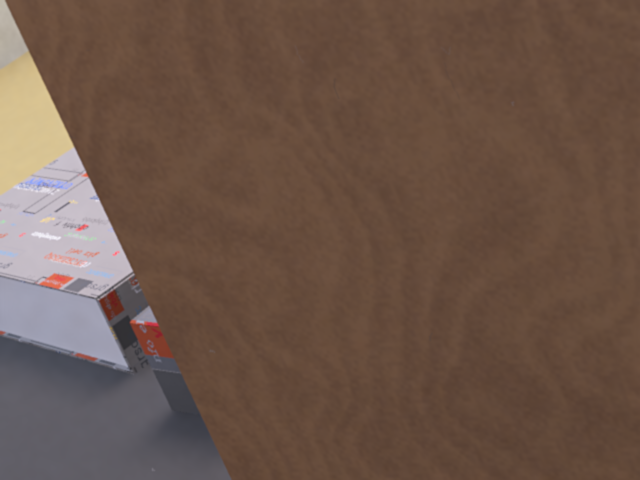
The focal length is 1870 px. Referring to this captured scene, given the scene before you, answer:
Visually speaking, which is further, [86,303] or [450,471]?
[86,303]

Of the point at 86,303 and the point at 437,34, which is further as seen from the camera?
the point at 86,303

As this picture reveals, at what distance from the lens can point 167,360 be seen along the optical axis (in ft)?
2.14

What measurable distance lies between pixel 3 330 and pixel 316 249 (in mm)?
437

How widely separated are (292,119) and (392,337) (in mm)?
51

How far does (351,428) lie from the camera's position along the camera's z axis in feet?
1.30

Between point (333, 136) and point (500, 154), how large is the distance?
1.35 inches

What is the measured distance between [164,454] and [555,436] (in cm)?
29.3

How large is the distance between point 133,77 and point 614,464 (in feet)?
0.40

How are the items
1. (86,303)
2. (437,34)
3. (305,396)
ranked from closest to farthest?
(437,34) → (305,396) → (86,303)

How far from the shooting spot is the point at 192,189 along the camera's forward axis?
38.0cm

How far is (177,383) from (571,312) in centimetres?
32.1

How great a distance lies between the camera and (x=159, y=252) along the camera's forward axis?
1.293 ft

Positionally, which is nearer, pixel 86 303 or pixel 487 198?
pixel 487 198

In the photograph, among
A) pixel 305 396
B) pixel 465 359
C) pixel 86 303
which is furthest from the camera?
pixel 86 303

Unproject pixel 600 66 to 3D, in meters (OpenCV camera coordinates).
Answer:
(0.048, -0.030, 0.320)

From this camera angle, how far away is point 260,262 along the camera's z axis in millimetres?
382

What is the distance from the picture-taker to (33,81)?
3.98 meters

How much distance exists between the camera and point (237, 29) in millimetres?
352

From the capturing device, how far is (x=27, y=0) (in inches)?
14.67

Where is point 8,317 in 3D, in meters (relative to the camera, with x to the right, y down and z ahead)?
(-0.129, 0.032, 0.776)

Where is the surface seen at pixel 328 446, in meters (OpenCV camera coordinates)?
(0.002, 0.044, 0.403)

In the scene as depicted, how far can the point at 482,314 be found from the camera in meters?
0.36
